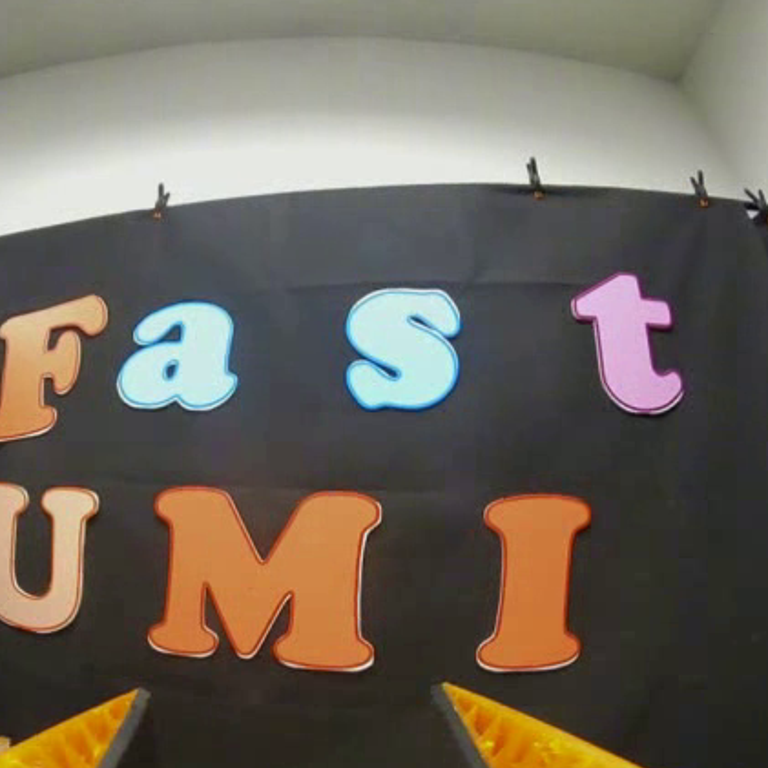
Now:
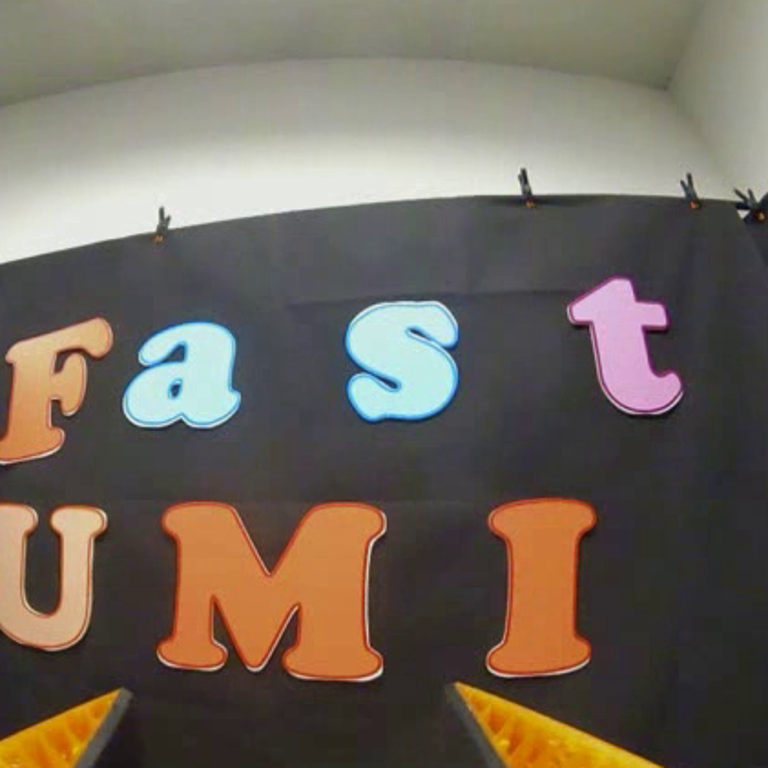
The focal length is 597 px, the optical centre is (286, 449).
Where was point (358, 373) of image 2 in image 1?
[357, 360]
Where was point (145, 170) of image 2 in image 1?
[142, 146]
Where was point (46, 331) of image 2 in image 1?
[40, 307]
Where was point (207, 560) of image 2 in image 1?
[199, 546]
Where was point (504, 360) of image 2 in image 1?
[505, 352]
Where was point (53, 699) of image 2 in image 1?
[46, 685]
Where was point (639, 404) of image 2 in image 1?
[639, 402]
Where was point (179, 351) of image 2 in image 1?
[175, 331]
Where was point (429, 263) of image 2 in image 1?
[433, 251]
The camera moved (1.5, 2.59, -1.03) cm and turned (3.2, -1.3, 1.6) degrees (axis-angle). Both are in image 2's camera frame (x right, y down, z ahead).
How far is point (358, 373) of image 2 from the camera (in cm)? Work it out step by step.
In image 1: (357, 360)
Lens distortion: too large to triangulate
Depth ~ 94.4 cm
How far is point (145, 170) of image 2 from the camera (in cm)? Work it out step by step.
In image 1: (142, 146)
Lens distortion: too large to triangulate
Depth ~ 156.9 cm
